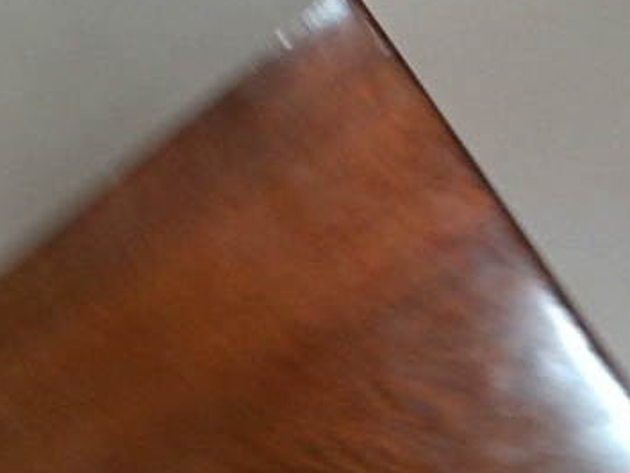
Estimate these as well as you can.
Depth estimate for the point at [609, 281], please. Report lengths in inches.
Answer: 18.4
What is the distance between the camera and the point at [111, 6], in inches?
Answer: 18.4
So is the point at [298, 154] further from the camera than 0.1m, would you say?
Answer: yes
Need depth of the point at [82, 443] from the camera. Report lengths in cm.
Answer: 28.7
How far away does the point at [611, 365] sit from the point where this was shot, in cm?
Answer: 26.7
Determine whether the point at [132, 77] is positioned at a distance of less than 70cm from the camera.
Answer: yes
